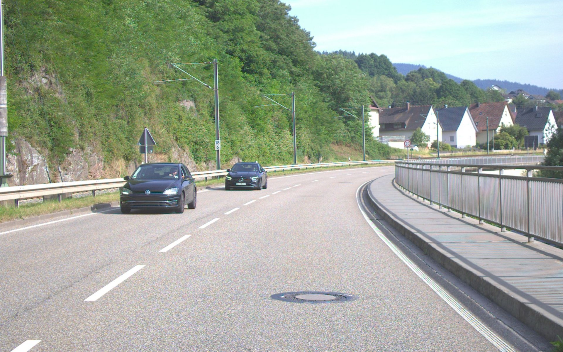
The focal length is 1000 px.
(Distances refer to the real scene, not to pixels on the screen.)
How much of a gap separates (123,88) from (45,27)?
11.8m

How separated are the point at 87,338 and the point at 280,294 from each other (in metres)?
3.31

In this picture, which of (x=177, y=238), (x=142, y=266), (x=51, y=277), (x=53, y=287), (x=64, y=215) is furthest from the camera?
(x=64, y=215)

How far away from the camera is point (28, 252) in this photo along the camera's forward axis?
637 inches

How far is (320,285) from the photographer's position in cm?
1231

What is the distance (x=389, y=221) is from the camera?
25.0m

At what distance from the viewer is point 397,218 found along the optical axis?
24.5m

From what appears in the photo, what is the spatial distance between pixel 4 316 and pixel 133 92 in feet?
197

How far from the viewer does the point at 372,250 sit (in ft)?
56.3

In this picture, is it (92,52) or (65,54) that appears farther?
(92,52)

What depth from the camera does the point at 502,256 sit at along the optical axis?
14.3m

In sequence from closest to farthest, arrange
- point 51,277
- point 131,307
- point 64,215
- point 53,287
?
point 131,307 → point 53,287 → point 51,277 → point 64,215

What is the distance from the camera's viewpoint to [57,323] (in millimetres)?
9229

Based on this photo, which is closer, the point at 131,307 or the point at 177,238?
the point at 131,307

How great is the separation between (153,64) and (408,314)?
6640 cm

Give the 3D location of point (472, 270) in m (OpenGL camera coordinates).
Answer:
(2.44, -1.23, -12.71)

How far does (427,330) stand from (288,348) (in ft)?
5.14

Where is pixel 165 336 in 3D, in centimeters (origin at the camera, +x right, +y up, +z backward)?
(-99, -142, -874)

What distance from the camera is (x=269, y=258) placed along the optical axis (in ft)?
51.6

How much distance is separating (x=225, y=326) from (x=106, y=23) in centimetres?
5489

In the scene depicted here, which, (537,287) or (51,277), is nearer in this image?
(537,287)

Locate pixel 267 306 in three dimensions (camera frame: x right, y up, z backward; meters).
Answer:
(-0.13, -1.39, -10.54)

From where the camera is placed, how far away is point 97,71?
62042 mm
